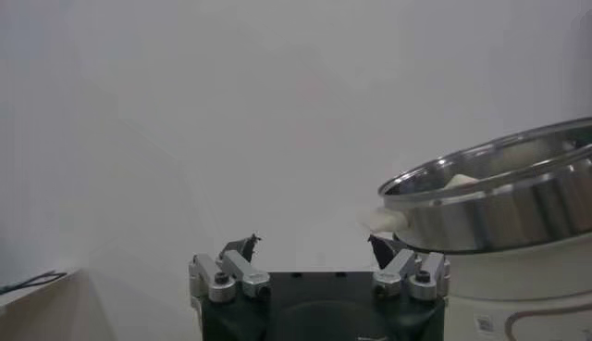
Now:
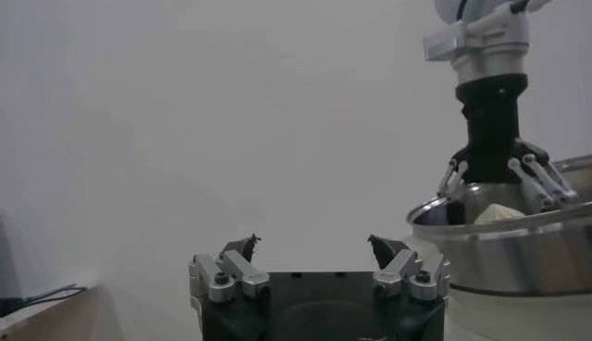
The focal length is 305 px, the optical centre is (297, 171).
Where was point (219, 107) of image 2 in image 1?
[196, 88]
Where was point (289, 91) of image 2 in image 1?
[266, 71]
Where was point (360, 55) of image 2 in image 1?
[336, 35]
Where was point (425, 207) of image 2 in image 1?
[396, 180]
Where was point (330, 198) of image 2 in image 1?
[309, 177]
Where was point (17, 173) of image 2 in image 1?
out of view
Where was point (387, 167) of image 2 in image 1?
[363, 145]
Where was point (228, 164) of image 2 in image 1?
[207, 146]
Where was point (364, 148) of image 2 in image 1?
[341, 128]
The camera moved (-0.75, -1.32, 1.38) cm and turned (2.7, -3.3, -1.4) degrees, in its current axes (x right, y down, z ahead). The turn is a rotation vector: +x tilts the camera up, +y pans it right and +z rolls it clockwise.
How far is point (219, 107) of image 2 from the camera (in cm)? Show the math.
Same point in image 1: (196, 88)
Lens distortion: small
With the camera's turn undone = (196, 88) rotated by (-2.7, 3.3, 1.4) degrees = (218, 102)
Parallax in y = 102 - 107 = -5 px, too small to triangulate
Depth by eye ~ 69.7 cm
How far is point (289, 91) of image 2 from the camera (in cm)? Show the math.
Same point in image 1: (266, 71)
Lens distortion: small
With the camera's turn undone = (266, 71) rotated by (-2.7, 3.3, 1.4) degrees = (286, 87)
Parallax in y = 87 - 91 = -4 px, too small to triangulate
Depth by eye ~ 70.5 cm
